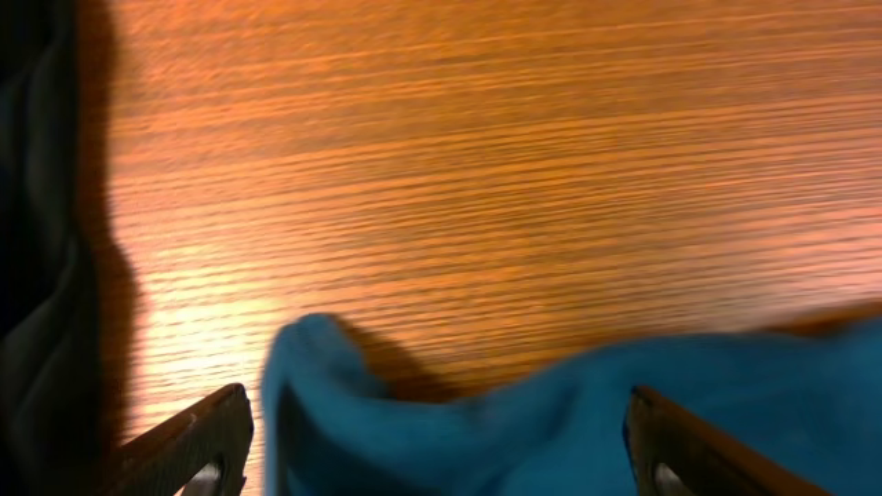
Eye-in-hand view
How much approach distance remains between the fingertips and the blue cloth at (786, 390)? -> Estimated 2.9 centimeters.
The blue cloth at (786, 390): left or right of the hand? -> Pretty sure it's right.
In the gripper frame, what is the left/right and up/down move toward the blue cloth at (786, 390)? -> You'd move 10.3 centimeters to the right and 2.3 centimeters down.
